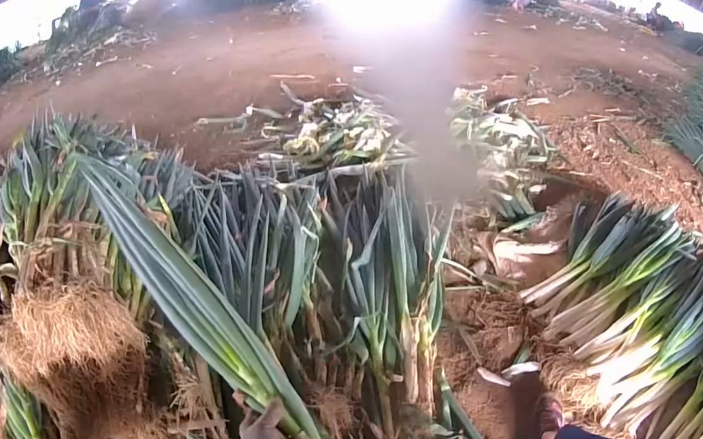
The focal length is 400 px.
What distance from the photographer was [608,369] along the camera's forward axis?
0.843 meters

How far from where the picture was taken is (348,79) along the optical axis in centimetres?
266.3

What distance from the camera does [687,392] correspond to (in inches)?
31.39

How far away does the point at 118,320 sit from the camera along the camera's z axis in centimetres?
63.9

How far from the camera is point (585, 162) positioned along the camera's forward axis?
6.184ft

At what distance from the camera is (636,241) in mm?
1211

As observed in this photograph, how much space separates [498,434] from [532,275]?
579mm

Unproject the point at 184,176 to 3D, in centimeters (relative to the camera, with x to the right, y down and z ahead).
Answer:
(-60.9, -16.3, 135.7)

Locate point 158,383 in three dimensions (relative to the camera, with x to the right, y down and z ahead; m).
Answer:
(-0.470, 0.369, 0.803)

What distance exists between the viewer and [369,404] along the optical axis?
33.87 inches

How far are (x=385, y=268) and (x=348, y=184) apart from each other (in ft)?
1.550

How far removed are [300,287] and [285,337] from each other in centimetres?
15.5

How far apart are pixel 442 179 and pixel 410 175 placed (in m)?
0.129

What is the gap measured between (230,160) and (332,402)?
125.5 centimetres

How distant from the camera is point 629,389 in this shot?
2.669ft

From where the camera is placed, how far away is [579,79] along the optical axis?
3.324 meters

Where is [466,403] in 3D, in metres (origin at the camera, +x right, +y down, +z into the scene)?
(0.279, 0.464, 0.894)

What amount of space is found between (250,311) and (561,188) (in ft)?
4.695
